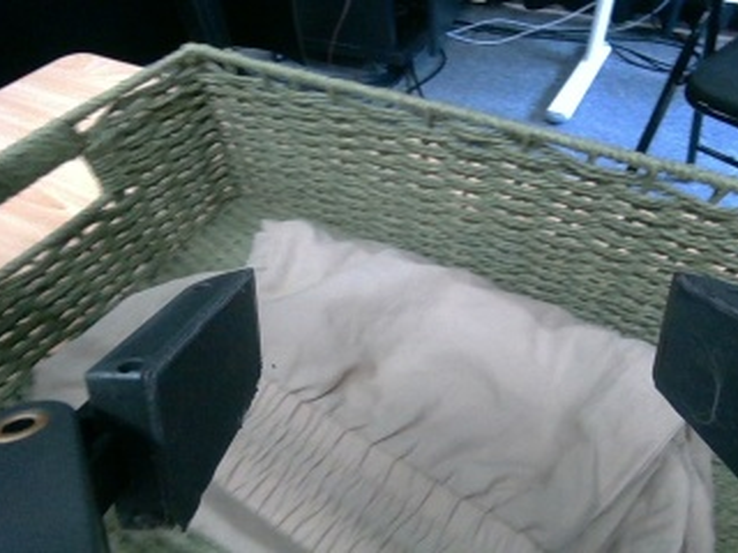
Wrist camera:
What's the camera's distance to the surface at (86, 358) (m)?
About 0.255 meters from the camera.
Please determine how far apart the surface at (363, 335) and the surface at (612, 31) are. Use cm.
Roughly 195.2 centimeters.
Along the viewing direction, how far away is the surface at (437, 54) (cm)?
Maybe 176.7 centimeters.
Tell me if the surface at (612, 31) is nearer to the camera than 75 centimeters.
No.
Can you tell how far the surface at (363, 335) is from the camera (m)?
0.256 meters, roughly.
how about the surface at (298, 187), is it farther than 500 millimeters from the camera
No.
